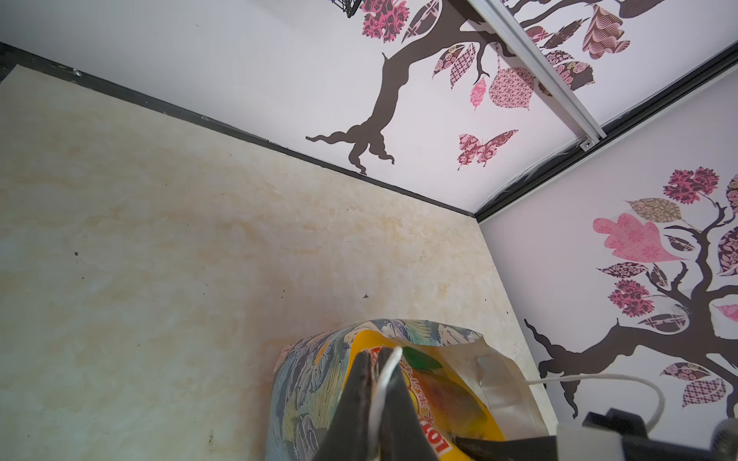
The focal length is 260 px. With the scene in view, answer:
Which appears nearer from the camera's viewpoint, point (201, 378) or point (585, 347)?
point (201, 378)

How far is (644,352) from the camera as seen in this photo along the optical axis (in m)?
0.63

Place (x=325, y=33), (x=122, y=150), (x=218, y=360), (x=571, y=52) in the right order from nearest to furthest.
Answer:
1. (x=218, y=360)
2. (x=122, y=150)
3. (x=325, y=33)
4. (x=571, y=52)

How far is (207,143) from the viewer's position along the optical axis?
1.523ft

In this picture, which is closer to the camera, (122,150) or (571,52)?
(122,150)

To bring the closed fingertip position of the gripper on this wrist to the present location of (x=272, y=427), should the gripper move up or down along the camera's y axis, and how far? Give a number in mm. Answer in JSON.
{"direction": "down", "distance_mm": 168}

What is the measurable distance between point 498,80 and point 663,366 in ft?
2.41

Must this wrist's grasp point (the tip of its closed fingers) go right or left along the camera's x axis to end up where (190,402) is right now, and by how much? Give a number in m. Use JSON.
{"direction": "left", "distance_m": 0.210}

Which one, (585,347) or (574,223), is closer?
(585,347)

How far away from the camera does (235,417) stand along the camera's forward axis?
0.31m

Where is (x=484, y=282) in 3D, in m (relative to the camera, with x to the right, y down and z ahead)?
(0.340, 0.179, 0.793)

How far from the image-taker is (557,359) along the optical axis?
2.512 feet

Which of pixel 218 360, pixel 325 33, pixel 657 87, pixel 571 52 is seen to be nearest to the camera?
pixel 218 360

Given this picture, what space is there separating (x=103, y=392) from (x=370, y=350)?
0.29 meters

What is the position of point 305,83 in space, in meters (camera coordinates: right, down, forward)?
(-0.132, -0.248, 0.499)

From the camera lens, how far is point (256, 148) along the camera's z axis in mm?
525

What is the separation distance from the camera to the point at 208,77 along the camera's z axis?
0.45 meters

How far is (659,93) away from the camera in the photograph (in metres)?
0.67

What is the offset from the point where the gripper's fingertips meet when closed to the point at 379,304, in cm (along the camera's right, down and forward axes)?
(1.3, 10.8, 42.9)

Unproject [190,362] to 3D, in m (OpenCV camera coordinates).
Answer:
(-0.222, 0.162, 0.313)

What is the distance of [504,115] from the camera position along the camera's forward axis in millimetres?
670

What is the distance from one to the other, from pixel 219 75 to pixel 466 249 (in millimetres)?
753

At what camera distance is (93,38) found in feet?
1.24

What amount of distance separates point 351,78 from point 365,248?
1.078ft

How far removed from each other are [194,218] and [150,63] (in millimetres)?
253

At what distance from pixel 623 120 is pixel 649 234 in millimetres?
302

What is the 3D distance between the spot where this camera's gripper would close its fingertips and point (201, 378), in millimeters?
327
